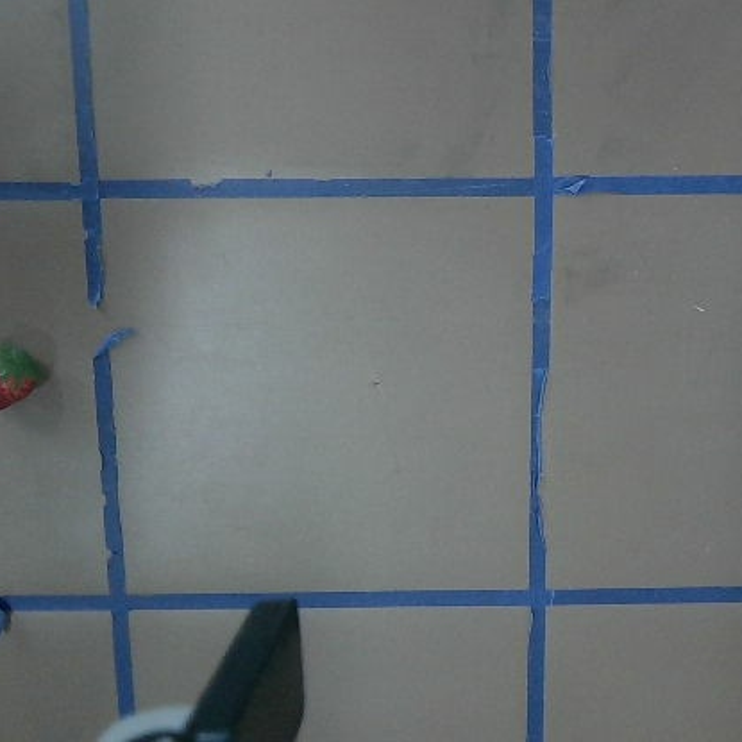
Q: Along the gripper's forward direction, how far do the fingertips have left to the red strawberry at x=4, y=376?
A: ~10.7in
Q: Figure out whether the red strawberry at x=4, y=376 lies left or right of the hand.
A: Left
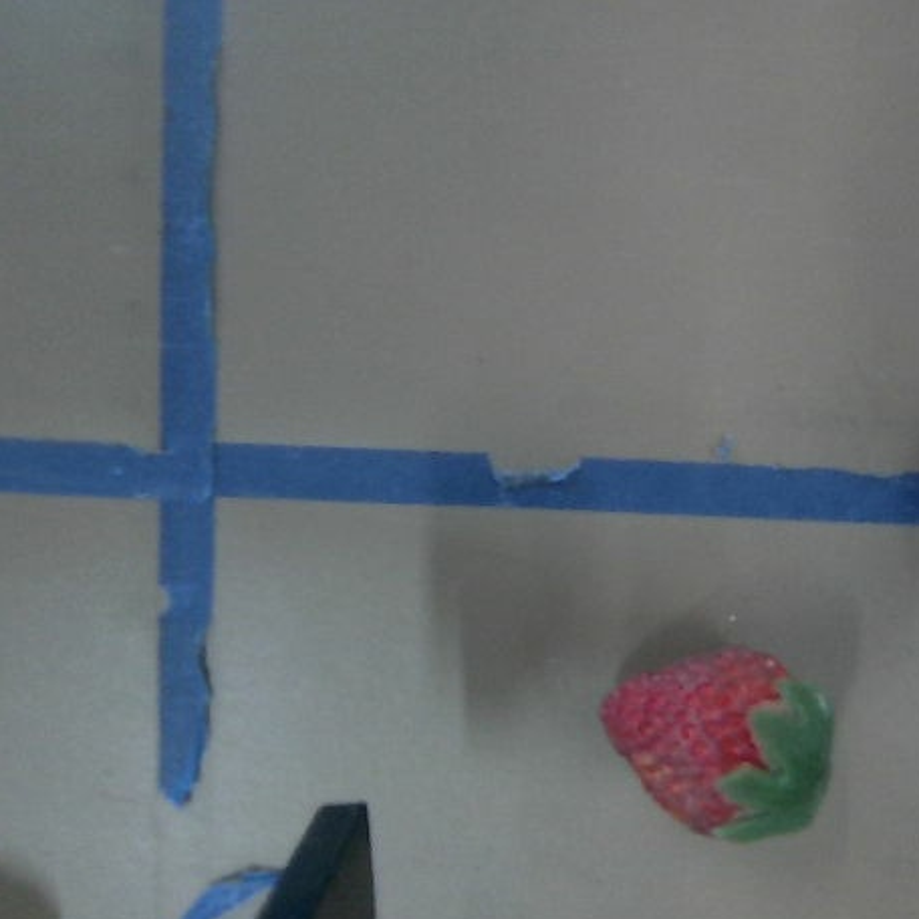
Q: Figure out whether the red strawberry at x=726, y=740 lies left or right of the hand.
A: Right
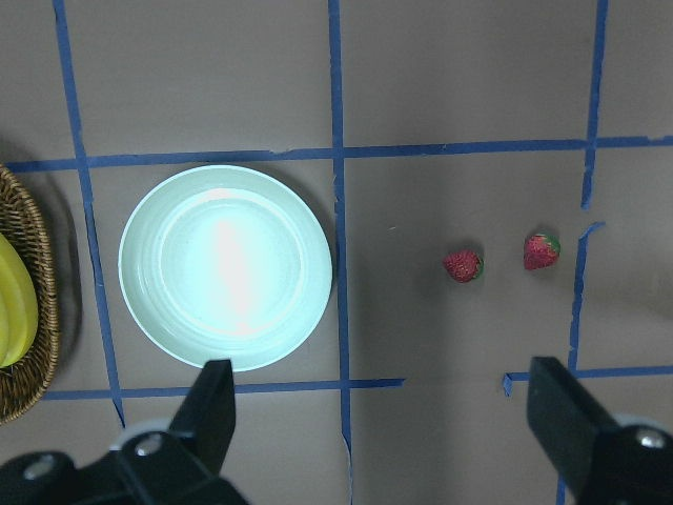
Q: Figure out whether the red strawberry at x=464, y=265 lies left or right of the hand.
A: Right
